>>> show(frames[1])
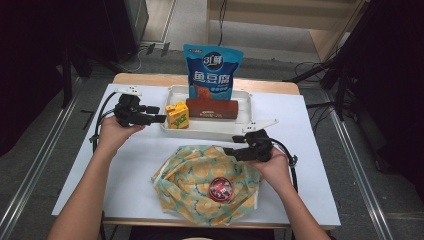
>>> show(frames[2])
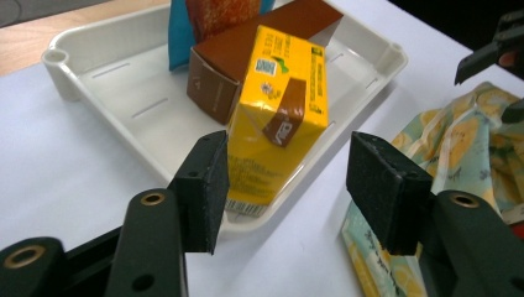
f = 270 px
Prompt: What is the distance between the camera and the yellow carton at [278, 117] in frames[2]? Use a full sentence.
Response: The distance between the lens and the yellow carton at [278, 117] in frames[2] is 113 mm.

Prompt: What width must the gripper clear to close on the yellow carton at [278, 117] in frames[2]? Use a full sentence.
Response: The span of the yellow carton at [278, 117] in frames[2] from edge to edge is 39 mm.

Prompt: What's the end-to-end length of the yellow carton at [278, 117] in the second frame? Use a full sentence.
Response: At its longest, the yellow carton at [278, 117] in the second frame measures roughly 118 mm.

